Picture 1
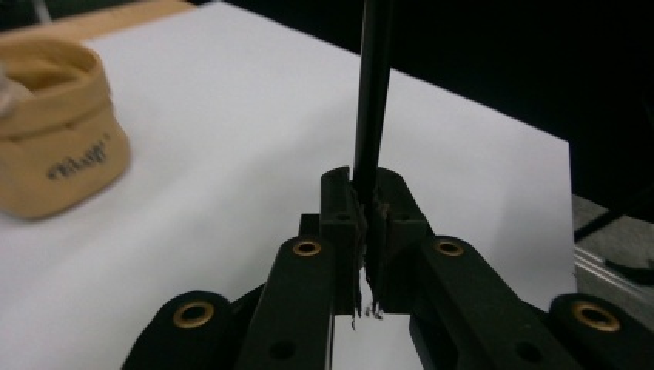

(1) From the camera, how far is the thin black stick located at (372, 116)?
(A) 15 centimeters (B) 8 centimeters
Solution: B
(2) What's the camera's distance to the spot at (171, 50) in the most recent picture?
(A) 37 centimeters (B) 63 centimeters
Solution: A
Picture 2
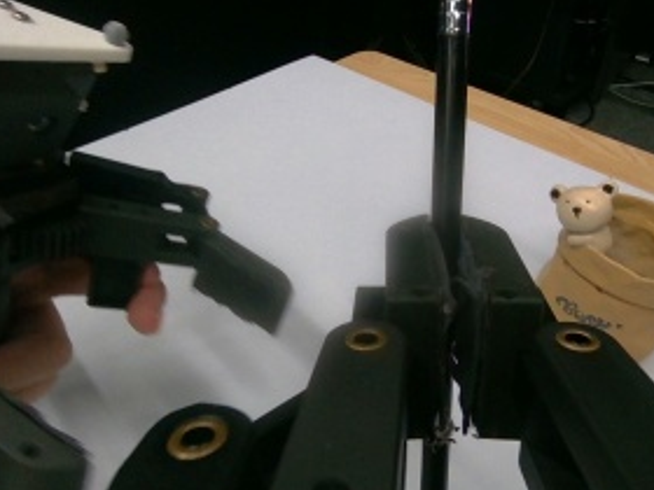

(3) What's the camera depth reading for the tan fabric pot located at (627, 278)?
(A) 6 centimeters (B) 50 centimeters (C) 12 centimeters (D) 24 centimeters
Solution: D
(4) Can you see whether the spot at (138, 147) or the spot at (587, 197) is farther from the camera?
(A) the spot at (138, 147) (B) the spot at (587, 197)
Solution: A
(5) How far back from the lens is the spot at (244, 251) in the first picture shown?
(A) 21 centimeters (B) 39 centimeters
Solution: A
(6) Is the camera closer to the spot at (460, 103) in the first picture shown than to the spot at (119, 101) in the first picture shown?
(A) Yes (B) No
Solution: B
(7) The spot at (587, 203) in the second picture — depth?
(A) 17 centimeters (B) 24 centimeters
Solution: B
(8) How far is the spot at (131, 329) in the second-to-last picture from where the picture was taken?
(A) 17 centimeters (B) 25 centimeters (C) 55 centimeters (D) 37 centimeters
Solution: A
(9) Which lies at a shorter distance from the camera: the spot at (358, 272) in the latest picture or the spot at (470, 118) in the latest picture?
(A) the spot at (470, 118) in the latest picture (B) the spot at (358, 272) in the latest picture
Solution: B
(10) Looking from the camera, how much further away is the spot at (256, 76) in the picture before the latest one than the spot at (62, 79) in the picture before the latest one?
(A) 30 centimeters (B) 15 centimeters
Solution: B
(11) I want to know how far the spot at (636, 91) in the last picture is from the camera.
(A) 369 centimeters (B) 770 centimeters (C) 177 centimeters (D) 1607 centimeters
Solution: C
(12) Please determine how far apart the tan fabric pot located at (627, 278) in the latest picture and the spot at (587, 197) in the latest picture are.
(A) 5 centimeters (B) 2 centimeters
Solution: A
